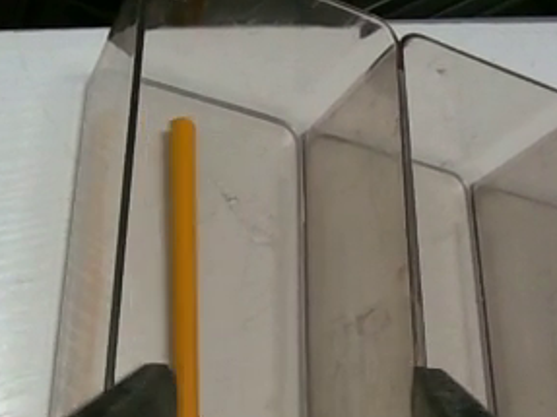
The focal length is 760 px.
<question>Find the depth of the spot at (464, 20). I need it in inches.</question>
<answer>14.6 inches from the camera.</answer>
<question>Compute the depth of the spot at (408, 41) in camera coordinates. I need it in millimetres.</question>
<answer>It's roughly 238 millimetres from the lens.</answer>
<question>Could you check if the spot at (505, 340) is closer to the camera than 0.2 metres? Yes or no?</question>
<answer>no</answer>
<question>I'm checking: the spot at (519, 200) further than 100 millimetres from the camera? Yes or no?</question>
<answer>yes</answer>
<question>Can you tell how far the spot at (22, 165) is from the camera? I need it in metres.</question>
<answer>0.227 metres.</answer>
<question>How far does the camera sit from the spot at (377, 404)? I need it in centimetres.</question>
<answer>Its depth is about 20.0 centimetres.</answer>
